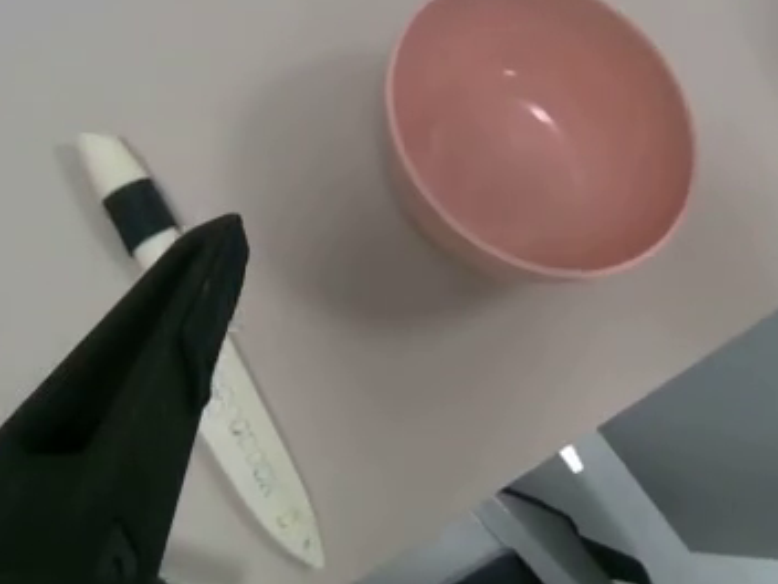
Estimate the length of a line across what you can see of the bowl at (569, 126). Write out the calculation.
Actual span ≈ 13.9 cm
Opposite edges: (390, 126), (690, 126)
Span in pixels = 690 - 390 = 300 px
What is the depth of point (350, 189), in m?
0.356
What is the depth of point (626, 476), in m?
1.096
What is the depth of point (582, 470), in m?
1.077
